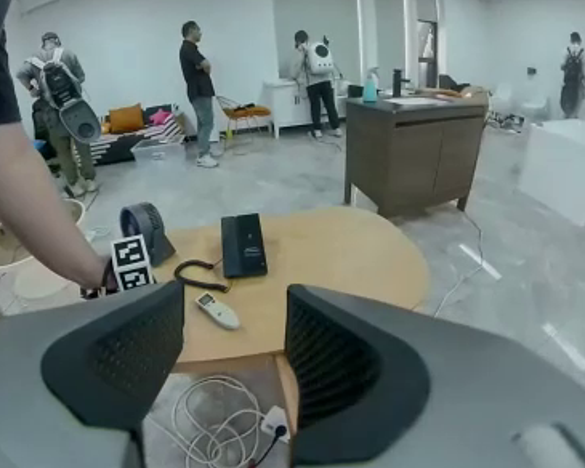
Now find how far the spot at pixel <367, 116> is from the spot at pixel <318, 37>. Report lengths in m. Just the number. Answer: 2.90
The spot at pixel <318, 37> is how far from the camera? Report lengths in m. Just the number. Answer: 3.00
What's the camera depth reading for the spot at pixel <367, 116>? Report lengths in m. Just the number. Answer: 1.24
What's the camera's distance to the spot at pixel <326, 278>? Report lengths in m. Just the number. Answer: 0.68
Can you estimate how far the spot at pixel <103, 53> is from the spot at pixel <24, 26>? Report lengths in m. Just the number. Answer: 1.56
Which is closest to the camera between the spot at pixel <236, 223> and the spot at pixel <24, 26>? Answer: spot at pixel <236, 223>
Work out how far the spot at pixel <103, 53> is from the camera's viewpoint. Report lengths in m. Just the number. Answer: 2.11
